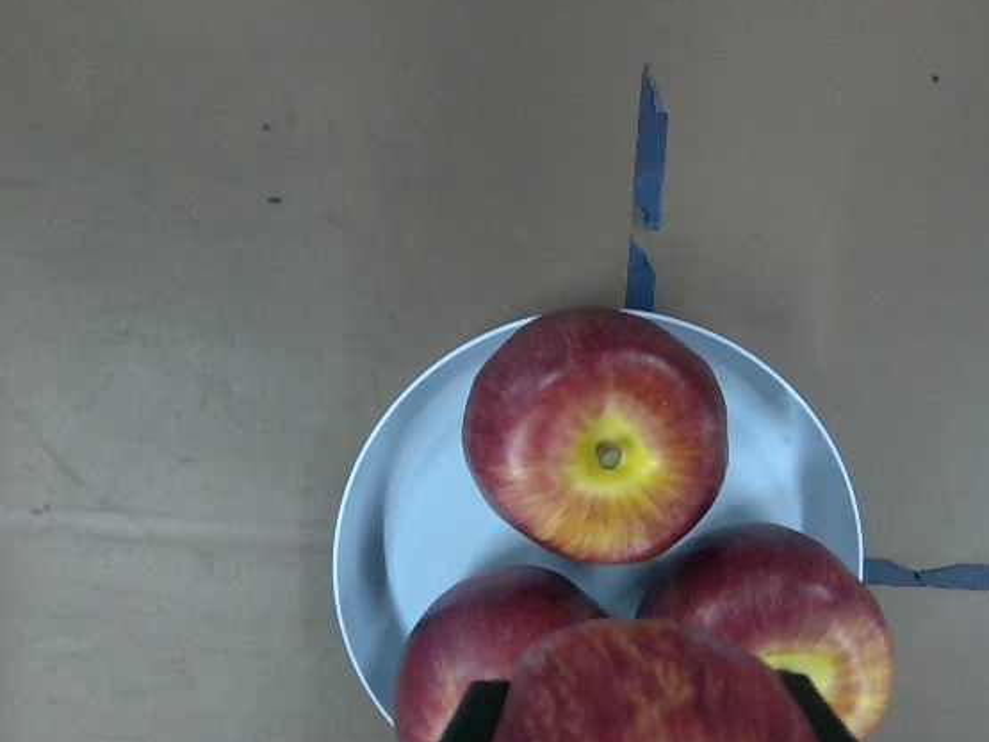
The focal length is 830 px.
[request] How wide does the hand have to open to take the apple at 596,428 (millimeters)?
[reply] 75 millimeters.
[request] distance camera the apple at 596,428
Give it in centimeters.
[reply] 22.3 centimeters.
